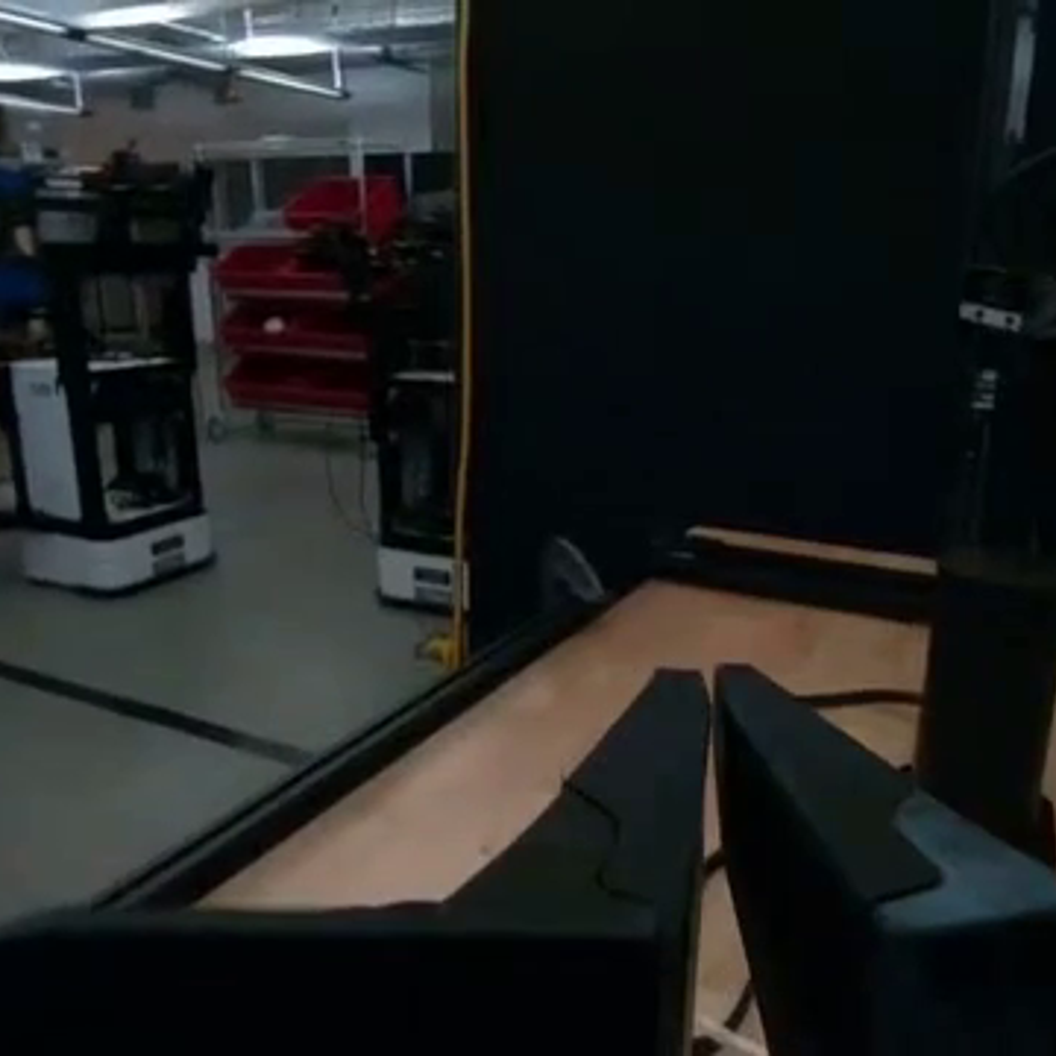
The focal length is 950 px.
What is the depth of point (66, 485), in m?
3.19
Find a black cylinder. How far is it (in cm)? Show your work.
Location: (995, 646)
Opposite edges: (928, 697), (1054, 705)
Apparent size = √((1054 - 928)² + (705 - 697)²) = 126 px
True size ≈ 5.4 cm
Distance from the camera = focal length × true size / apparent size = 950 × 5.4 / 126 = 40.7 cm
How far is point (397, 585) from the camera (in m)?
3.21
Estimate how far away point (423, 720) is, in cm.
58.8
